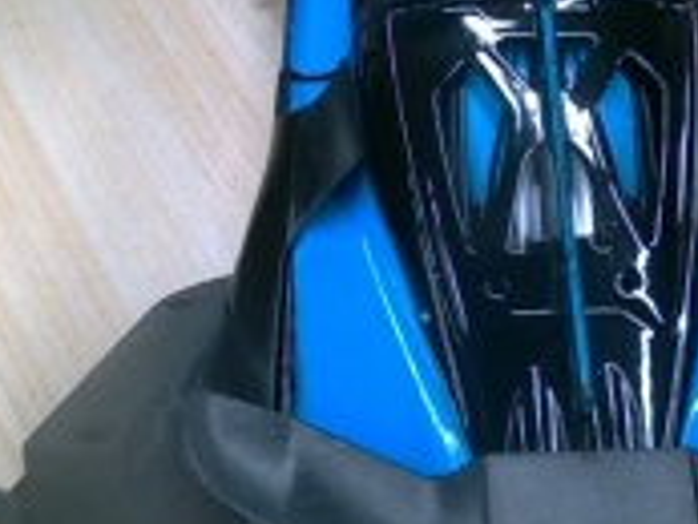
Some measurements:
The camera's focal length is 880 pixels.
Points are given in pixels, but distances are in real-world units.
Based on this photo, what's the distance between the spot at pixel (316, 122) and the spot at pixel (587, 14)?
=> 3.2cm
From the camera's point of view, which is nearer: the spot at pixel (42, 122) or the spot at pixel (457, 445)?
=> the spot at pixel (457, 445)
I need to know: is the spot at pixel (365, 90) nearer the camera than the spot at pixel (429, 405) is? Reply YES or NO.
=> NO
Can you tell if the spot at pixel (470, 66) is more than 6cm away from the camera? Reply YES or NO.
=> YES
The spot at pixel (587, 14) is how far from the camera?
=> 9.4cm
Looking at this photo, what's the depth of the spot at pixel (316, 122)?
=> 9.7cm
how far between the spot at pixel (42, 122) and the spot at pixel (470, 66)
=> 7.5cm
